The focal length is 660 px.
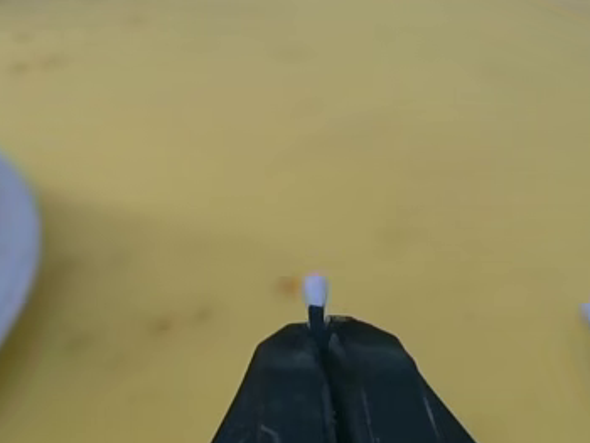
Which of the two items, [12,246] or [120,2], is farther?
[120,2]

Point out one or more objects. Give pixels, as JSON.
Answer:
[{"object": "match", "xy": [314, 293]}]

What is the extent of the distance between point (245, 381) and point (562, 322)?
0.328 ft

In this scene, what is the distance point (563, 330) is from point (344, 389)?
9.2 centimetres

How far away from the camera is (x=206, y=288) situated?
15.3 centimetres

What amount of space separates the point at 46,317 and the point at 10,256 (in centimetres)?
1.7

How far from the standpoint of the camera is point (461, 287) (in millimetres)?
157

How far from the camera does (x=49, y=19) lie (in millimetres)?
253

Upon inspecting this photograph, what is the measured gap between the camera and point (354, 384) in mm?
74

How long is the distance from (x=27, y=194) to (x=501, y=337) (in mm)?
115

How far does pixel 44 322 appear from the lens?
0.143 metres

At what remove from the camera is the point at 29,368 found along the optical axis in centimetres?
13.4

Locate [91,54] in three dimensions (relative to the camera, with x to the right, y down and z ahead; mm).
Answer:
(-73, -59, 235)

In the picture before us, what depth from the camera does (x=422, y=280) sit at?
15.8 centimetres

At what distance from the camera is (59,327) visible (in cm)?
14.2

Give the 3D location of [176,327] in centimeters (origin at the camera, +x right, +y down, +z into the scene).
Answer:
(-2.7, 2.4, 14.4)

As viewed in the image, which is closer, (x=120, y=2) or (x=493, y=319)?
(x=493, y=319)
